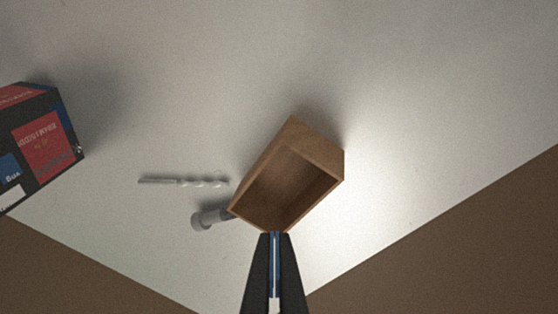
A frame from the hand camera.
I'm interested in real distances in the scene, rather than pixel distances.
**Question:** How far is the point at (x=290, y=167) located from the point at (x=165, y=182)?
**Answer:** Around 0.097 m

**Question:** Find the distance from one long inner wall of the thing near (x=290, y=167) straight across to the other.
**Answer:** Around 0.035 m

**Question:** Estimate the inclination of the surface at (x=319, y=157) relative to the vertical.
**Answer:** Around 1°

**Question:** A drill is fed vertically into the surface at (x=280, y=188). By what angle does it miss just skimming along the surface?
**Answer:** Around 90°

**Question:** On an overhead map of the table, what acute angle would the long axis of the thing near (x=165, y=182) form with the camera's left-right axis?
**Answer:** Around 8°

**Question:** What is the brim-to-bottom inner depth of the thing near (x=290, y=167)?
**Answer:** Around 0.026 m

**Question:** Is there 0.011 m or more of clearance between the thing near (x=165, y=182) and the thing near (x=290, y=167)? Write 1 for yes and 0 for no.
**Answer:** 0

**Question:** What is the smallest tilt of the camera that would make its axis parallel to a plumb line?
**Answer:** Around 36°

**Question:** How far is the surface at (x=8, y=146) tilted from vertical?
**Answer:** Around 0°

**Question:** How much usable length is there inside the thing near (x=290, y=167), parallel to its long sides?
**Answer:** Around 0.062 m

